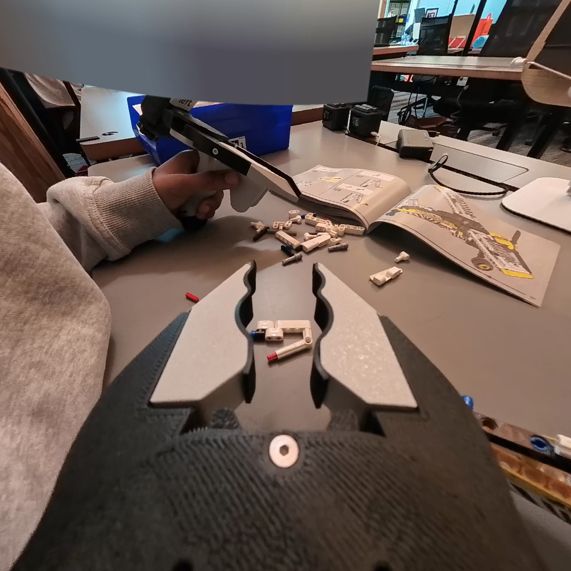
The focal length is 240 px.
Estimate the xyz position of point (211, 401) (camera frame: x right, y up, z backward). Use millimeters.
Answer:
(-20, -31, -64)

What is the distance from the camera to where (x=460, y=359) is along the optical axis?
0.610 ft

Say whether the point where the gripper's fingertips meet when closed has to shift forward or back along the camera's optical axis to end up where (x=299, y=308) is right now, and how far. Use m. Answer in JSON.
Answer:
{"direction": "forward", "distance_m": 0.075}

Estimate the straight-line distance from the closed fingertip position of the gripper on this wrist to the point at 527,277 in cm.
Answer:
25.8

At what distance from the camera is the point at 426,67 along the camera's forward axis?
1.425 metres

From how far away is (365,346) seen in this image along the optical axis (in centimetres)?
7.9

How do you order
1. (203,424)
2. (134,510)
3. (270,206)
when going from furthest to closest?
(270,206)
(203,424)
(134,510)

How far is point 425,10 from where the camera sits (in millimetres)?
4544

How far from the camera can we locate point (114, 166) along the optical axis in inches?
19.77

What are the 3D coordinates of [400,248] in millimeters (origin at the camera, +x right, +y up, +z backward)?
(137, 44, -285)

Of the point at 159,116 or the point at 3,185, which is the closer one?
the point at 3,185

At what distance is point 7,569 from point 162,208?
27.0 centimetres

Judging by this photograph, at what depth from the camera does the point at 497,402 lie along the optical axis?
164mm

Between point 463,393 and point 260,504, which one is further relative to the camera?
point 463,393

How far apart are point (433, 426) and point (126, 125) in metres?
0.847

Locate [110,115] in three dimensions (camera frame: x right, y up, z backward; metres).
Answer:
(-0.525, 0.509, -0.719)

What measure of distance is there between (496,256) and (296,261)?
0.216m

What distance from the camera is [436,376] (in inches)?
2.74

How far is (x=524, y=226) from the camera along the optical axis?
1.008 feet

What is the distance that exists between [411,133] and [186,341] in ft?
2.151

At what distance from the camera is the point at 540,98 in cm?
27.3

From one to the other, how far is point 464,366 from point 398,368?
0.155 metres

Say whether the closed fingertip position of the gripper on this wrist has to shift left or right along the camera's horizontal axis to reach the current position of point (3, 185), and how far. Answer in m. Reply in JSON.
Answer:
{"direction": "left", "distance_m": 0.191}

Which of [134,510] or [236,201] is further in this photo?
[236,201]

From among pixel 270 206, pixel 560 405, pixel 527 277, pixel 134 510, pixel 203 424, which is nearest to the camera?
pixel 134 510

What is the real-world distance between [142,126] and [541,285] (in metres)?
0.449

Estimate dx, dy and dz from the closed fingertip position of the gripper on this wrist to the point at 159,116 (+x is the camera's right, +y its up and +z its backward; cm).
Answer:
(-13.4, 16.7, -10.4)
